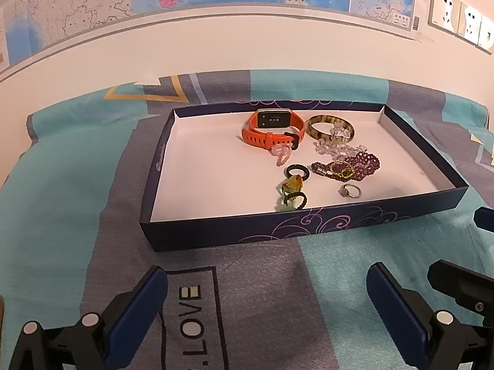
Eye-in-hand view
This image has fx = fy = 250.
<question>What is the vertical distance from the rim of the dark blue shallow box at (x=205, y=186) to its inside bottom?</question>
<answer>2.9 cm</answer>
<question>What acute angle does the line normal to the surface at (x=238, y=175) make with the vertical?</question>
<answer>0°</answer>
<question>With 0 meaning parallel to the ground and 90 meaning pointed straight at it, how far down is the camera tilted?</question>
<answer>42°</answer>
